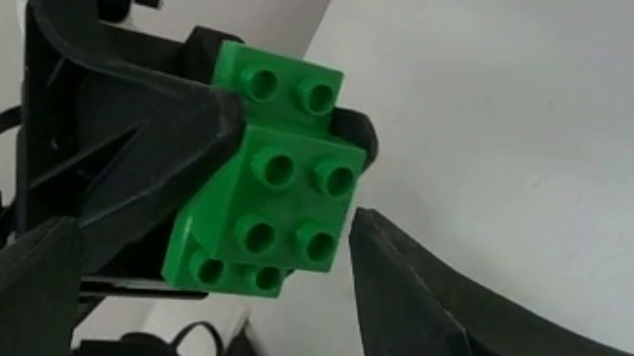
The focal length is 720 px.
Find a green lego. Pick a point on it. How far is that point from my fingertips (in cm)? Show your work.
Where the fingertips would meet: at (216, 227), depth ≈ 14.9 cm
Green lego: at (267, 218), depth ≈ 16.5 cm
Ahead = object depth - fingertip depth = 16.5 - 14.9 = 1.6 cm
Right of the fingertips ≈ 1.1 cm
Down from the fingertips ≈ 0.0 cm
Total distance = √(ahead² + right² + down²) = √(1.6² + 1.1² + 0.0²) = 1.9 cm
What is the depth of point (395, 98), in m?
0.529
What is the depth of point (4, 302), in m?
0.100
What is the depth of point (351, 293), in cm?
48.9
